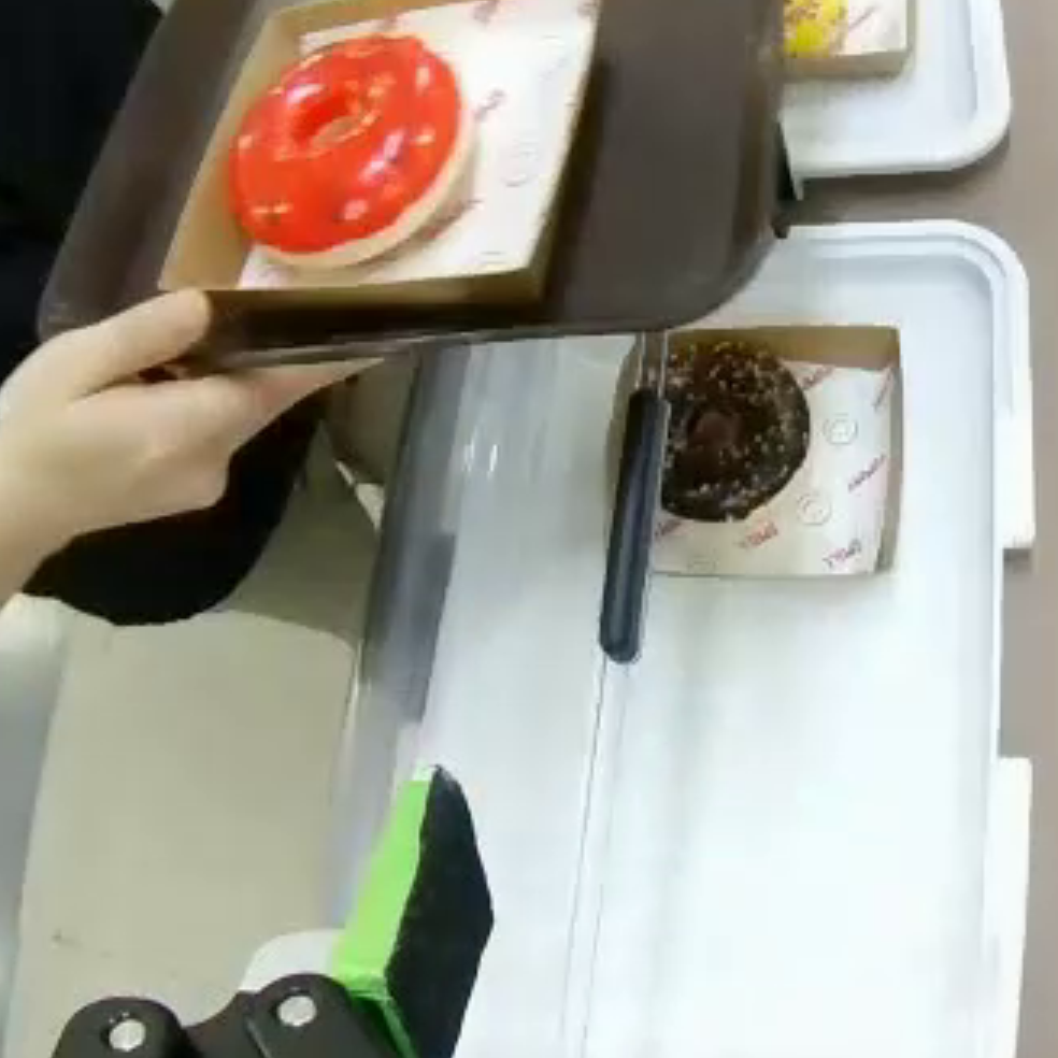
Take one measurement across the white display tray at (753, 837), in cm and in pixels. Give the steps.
Actual span ≈ 27.7 cm
Opposite edges: (432, 680), (999, 690)
Span in pixels = √((999 − 432)² + (690 − 680)²) = 567 px
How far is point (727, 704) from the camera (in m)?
0.54
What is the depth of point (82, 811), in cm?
154.7
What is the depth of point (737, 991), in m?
0.48
